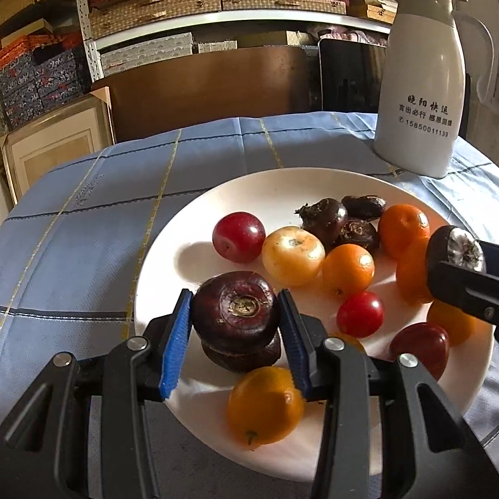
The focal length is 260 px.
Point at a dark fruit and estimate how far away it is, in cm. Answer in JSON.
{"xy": [232, 309], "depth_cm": 10.7}
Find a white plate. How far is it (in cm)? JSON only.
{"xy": [181, 258], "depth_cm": 19.2}
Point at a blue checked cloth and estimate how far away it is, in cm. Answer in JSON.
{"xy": [50, 285], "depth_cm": 20.3}
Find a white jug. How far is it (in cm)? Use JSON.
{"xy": [423, 90], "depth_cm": 22.1}
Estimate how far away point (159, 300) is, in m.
0.155
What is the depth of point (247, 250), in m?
0.178
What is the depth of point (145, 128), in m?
0.949
